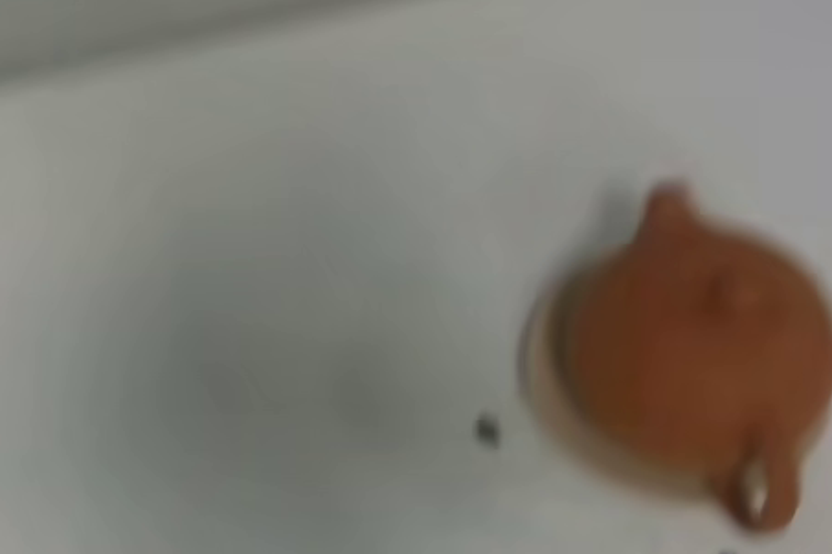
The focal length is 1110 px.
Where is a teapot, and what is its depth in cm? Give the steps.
Position in the image: (700, 347)
Opposite edges: (585, 272), (820, 429)
Size in the image = √((820 − 585)² + (429 − 272)²) = 283 px
True size ≈ 9.3 cm
Depth = focal length × true size / size in the image = 1110 × 9.3 / 283 = 36.5 cm
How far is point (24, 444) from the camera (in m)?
0.420
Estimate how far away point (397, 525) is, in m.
0.402
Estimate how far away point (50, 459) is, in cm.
41.7
